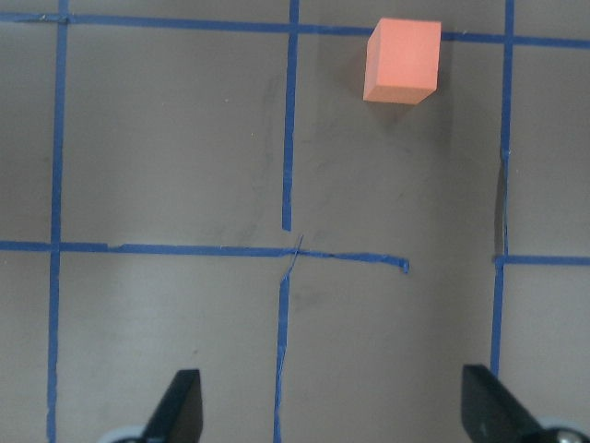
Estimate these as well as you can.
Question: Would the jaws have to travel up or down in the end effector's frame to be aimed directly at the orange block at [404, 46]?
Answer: Up

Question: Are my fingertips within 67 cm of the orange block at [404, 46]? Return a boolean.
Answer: True

